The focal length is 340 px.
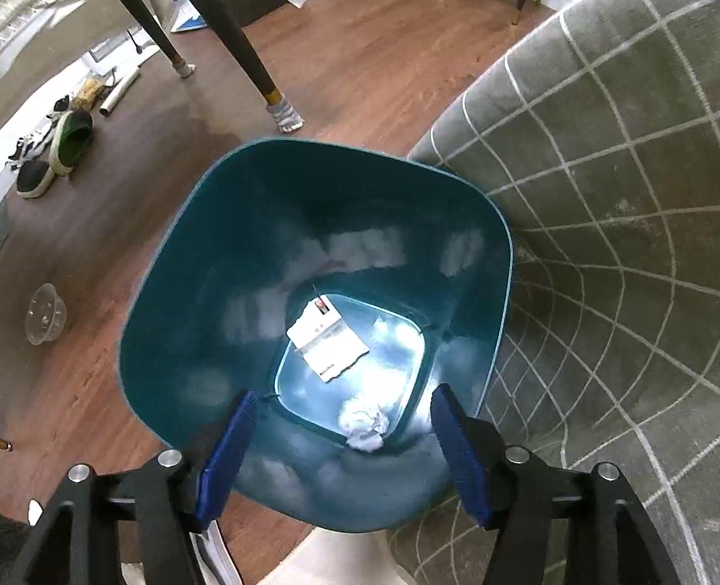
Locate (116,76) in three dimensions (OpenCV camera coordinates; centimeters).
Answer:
(-93.2, -86.3, 83.4)

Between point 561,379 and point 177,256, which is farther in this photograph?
point 177,256

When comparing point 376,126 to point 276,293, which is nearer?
point 276,293

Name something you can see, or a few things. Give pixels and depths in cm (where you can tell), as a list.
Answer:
- flat printed slip [328,338]: 44.0 cm
- teal bin [214,272]: 27.6 cm
- clear plastic cup [43,313]
- crumpled white paper ball [364,425]: 39.2 cm

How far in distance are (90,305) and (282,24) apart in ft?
3.373

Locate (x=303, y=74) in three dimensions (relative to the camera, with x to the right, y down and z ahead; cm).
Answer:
(-13.1, -54.3, 69.4)

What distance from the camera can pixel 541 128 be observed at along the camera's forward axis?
12.5cm

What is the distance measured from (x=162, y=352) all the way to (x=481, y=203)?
0.834 ft

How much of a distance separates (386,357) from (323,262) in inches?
5.68

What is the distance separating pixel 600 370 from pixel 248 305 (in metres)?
0.337

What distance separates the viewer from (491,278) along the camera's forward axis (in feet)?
0.676

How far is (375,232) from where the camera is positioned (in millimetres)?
312

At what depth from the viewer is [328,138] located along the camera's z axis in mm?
603

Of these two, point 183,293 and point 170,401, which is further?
point 183,293

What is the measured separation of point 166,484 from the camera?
5.8 centimetres

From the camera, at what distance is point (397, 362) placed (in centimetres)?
42.1

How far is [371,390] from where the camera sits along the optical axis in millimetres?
410

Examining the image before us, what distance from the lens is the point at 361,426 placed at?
1.287 feet
